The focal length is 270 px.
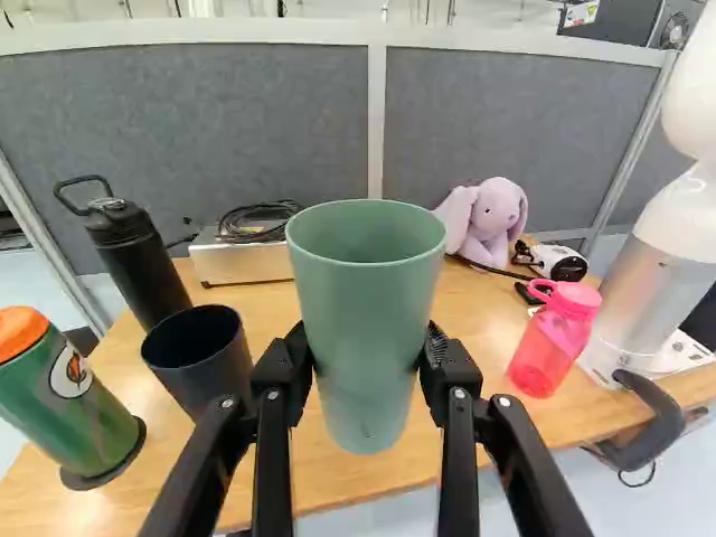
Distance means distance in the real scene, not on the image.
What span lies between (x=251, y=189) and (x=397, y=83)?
0.443 metres

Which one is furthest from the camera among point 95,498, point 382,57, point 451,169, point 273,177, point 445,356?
point 451,169

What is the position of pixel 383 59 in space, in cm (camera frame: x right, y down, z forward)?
(3.4, -49.3, 59.2)

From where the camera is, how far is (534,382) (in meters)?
0.377

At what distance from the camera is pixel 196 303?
548mm

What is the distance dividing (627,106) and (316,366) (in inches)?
45.23

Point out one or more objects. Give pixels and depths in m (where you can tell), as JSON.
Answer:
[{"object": "pink bottle", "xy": [554, 337], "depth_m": 0.333}, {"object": "plush rabbit", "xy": [488, 223], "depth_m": 0.605}, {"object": "green cup", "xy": [367, 280]}, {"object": "dark cup", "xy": [201, 356]}, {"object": "black bottle", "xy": [140, 258], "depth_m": 0.342}, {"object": "wooden table", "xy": [506, 420], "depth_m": 0.110}]

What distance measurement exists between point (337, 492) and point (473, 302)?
42.1 centimetres

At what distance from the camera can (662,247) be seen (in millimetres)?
357

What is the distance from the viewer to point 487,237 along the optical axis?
65.7 centimetres

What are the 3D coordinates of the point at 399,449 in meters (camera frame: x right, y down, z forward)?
(0.039, 0.210, 0.330)

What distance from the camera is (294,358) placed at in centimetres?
14.2

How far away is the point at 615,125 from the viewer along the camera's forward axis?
0.791m

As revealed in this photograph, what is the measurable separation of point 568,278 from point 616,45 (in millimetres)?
617

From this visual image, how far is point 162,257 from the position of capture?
368mm

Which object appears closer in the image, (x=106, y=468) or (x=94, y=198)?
(x=106, y=468)

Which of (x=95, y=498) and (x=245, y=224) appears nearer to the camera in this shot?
(x=95, y=498)

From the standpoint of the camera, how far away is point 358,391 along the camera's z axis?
0.143 m
